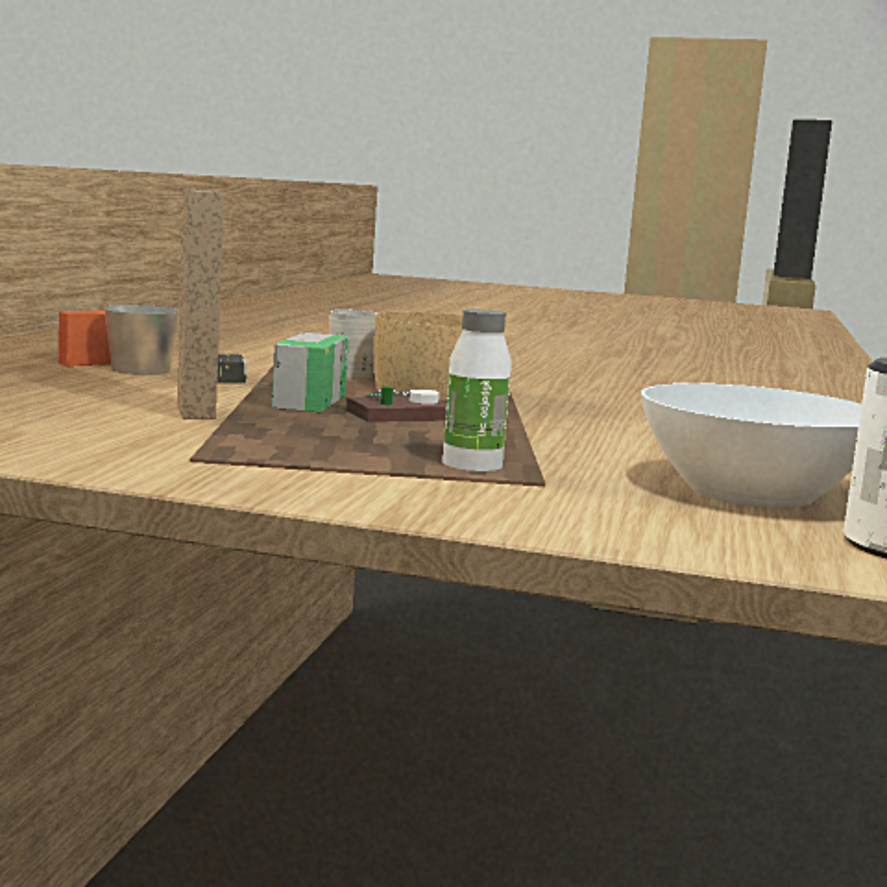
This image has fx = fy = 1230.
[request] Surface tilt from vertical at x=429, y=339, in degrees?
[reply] 1°.
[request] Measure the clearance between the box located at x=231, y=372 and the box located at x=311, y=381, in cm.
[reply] 6.7 centimeters.
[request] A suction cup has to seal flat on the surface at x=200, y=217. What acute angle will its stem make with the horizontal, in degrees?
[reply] 0°.
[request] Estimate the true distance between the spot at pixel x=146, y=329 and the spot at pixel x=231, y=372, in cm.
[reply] 9.1 centimeters.
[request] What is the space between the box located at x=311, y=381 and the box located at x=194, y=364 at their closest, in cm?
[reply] 5.1 centimeters.
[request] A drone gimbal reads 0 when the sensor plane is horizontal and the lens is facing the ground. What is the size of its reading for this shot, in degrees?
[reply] 78°.
